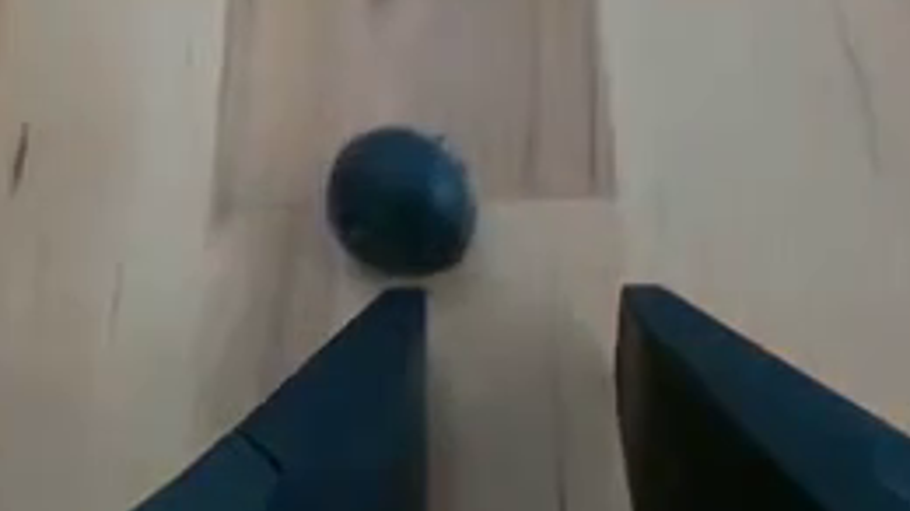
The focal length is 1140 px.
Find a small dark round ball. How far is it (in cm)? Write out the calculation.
Pixel: (400, 201)
Opposite edges: (327, 201), (474, 201)
Apparent size = 474 - 327 = 147 px
True size ≈ 1.6 cm
Distance from the camera = focal length · true size / apparent size = 1140 · 1.6 / 147 = 12.4 cm
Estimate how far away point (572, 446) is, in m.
0.12
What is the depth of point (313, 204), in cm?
12.9
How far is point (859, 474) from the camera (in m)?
0.07
